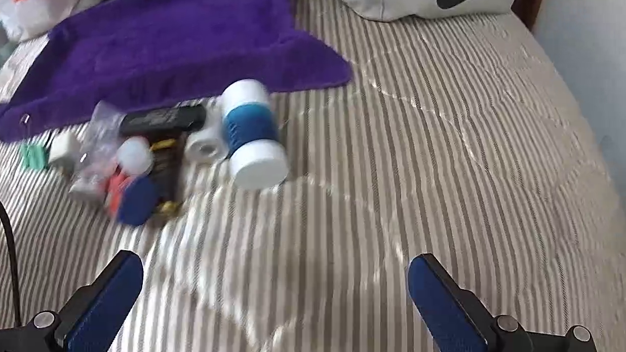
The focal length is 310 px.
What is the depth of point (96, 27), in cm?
36.8
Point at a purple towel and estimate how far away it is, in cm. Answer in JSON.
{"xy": [167, 44], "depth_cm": 31.9}
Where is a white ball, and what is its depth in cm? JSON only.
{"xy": [136, 159], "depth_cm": 20.2}
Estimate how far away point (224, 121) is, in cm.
21.4
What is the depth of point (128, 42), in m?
0.335
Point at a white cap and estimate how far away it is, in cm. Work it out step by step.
Pixel: (260, 165)
Edges: (230, 172), (286, 158)
Apparent span = sqrt((286 - 230)^2 + (172 - 158)^2) = 58 px
Actual span ≈ 3.6 cm
Distance from the camera = focal length * actual span / apparent span = 310 * 3.6 / 58 = 19.2 cm
